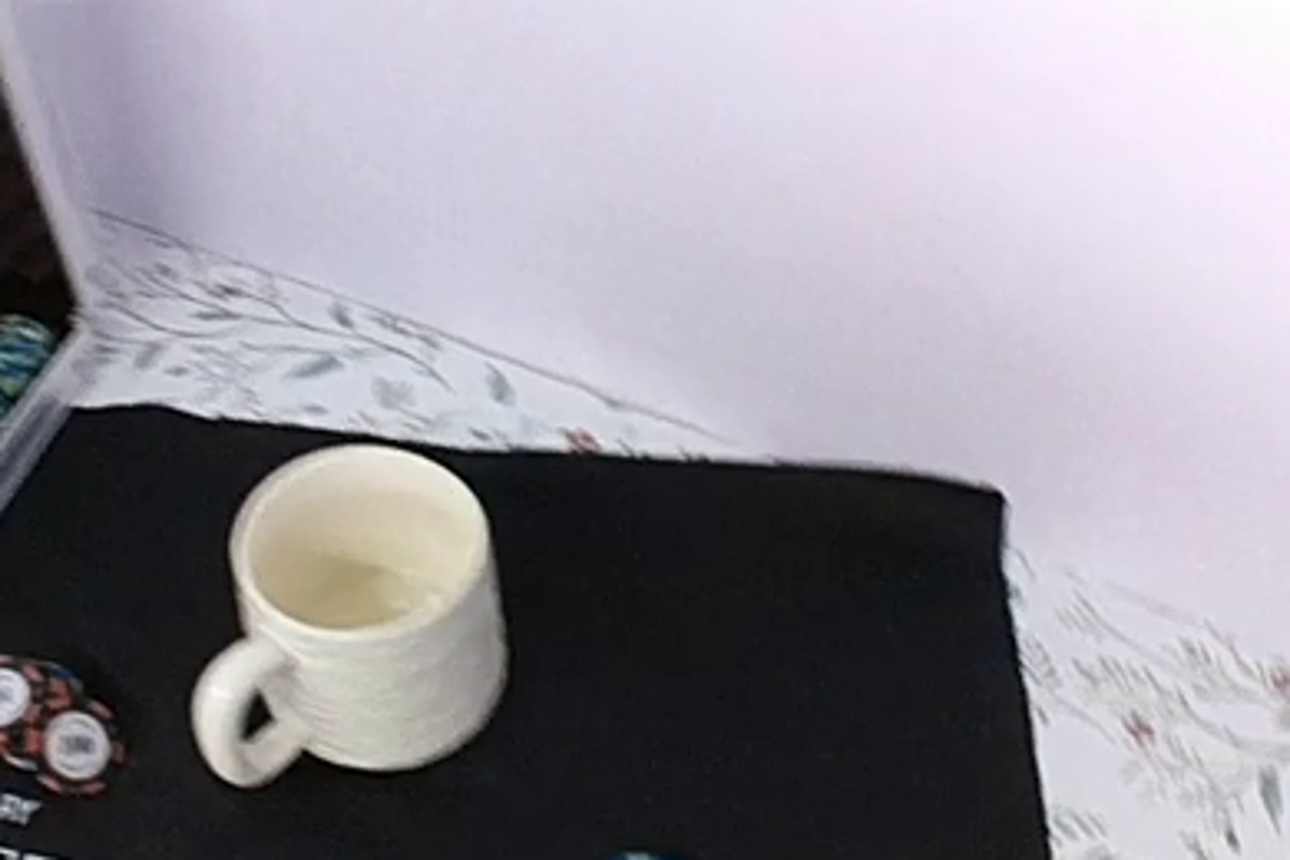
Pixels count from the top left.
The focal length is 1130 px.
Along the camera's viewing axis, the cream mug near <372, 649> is 36.7 cm out.
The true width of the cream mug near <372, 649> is 9.1 cm.
